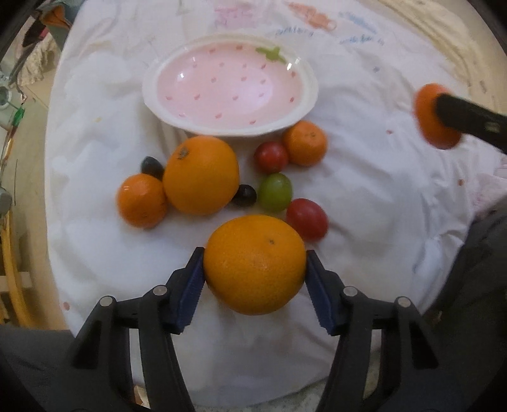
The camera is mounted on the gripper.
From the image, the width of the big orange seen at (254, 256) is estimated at 0.055 m.
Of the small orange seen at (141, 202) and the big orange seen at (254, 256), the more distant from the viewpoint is the small orange.
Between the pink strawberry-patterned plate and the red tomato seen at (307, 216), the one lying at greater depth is the pink strawberry-patterned plate.
